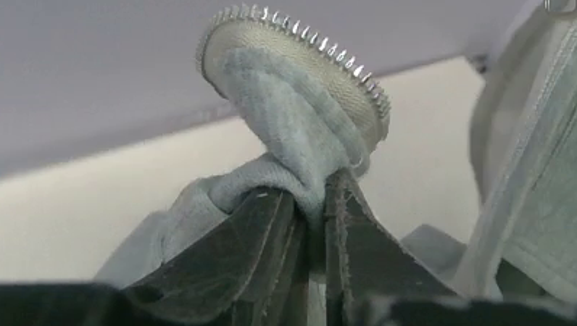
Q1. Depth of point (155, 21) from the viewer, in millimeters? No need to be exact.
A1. It's about 520 millimeters away.

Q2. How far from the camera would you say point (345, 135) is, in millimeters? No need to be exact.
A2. 135 millimeters.

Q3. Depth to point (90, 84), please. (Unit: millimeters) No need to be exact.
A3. The camera is 549 millimeters from point (90, 84).

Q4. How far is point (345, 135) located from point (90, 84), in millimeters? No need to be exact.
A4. Around 456 millimeters.

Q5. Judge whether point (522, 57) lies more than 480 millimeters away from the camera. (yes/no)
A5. No

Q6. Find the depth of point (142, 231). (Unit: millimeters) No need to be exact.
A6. Point (142, 231) sits about 583 millimeters away.

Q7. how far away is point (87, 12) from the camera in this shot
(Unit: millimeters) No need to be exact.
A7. Somewhere near 474 millimeters.

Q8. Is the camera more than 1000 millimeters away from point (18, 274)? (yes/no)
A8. No

